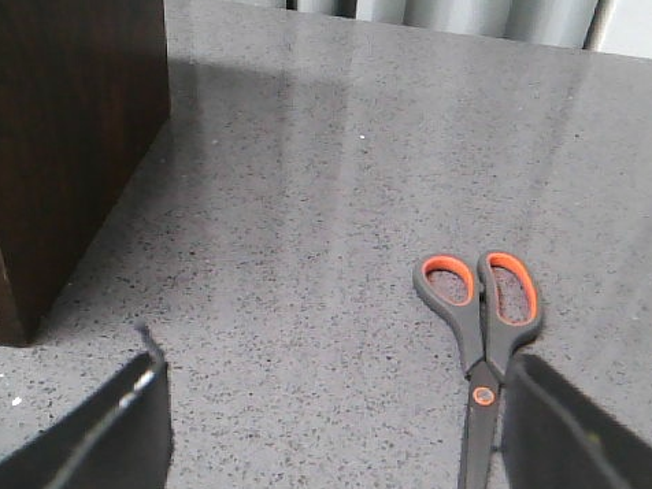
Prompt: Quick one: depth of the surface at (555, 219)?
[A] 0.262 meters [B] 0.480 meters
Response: [B]

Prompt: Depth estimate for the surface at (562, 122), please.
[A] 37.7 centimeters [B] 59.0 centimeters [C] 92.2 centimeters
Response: [B]

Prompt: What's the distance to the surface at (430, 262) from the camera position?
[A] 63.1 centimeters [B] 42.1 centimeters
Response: [B]

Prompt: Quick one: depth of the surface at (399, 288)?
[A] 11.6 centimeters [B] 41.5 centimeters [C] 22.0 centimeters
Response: [B]

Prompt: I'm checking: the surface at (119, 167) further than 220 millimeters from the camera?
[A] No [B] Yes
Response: [B]

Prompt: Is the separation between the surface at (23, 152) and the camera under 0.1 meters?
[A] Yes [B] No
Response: [B]

